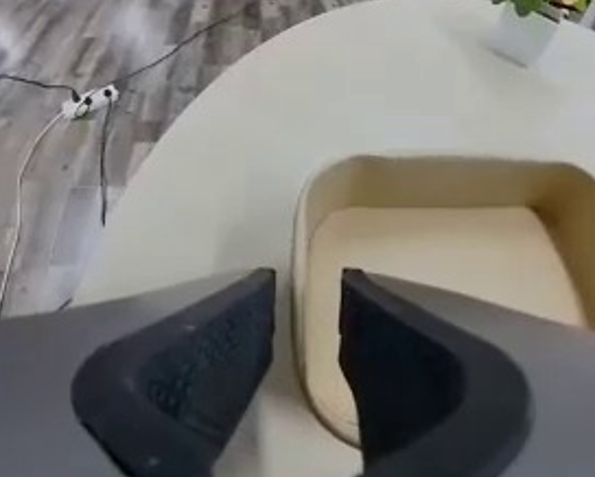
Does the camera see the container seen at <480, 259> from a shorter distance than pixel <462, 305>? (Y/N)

N

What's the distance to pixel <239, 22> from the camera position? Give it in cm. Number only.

147.0

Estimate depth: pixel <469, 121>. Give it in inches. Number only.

10.2

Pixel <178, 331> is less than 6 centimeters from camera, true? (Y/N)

N

